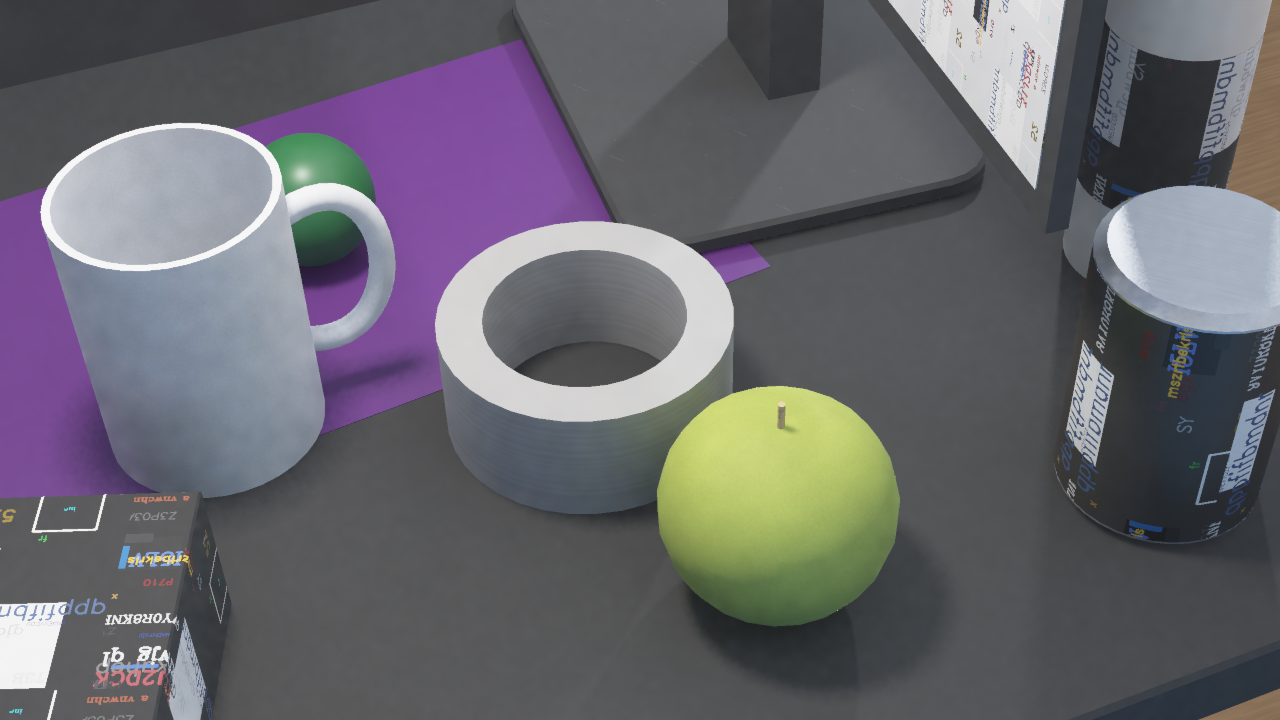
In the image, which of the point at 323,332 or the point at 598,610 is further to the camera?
the point at 323,332

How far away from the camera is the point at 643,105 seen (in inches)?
33.58

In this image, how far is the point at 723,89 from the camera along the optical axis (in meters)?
0.86

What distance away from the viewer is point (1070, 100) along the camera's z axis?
549 mm

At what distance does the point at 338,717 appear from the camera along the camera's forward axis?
62.2cm

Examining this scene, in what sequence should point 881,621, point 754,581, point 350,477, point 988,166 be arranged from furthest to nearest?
point 988,166 > point 350,477 > point 881,621 > point 754,581

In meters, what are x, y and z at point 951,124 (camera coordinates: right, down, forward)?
(0.139, -0.105, 0.837)

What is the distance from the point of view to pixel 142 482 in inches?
27.55

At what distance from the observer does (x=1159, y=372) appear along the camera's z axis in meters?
0.61

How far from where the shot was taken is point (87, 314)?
2.112 feet

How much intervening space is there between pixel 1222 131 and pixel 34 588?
1.507 feet

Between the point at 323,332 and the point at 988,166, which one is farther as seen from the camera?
the point at 988,166

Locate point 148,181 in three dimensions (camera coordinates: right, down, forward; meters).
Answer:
(-0.181, -0.066, 0.689)

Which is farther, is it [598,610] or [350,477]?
[350,477]

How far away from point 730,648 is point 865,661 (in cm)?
4.6

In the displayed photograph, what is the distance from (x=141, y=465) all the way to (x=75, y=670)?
0.456ft

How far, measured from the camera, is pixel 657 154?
826mm

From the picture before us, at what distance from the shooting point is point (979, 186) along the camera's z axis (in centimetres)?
82.1

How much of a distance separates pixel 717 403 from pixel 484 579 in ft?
0.35

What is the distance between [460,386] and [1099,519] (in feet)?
0.77

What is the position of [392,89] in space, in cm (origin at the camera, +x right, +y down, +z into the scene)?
(-11.7, -12.8, 88.4)

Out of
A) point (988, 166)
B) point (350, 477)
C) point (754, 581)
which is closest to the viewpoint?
point (754, 581)

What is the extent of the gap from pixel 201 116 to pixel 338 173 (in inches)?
5.72
